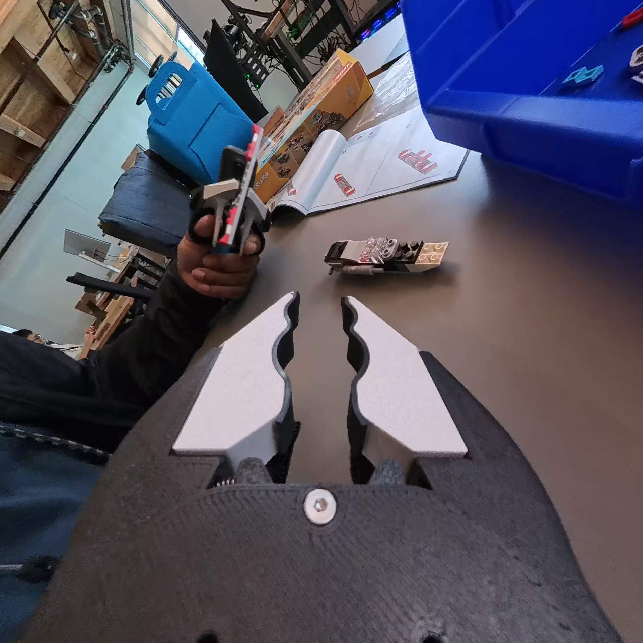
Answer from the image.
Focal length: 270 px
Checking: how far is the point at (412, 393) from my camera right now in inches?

approximately 3.1 inches

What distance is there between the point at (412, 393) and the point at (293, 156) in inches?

approximately 18.9 inches

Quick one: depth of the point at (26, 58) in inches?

approximately 150.3 inches

